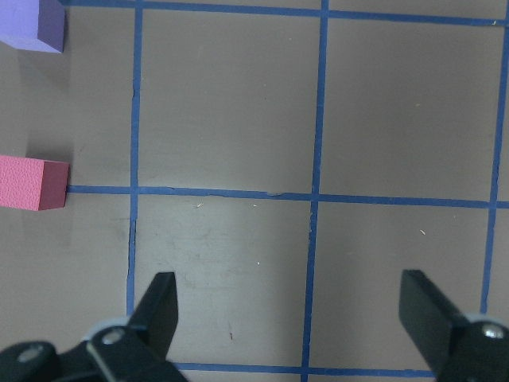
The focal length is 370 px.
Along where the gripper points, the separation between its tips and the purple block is 0.30 meters.
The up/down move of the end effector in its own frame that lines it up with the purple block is 0.17 meters up.
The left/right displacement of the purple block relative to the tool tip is 0.28 meters to the left.
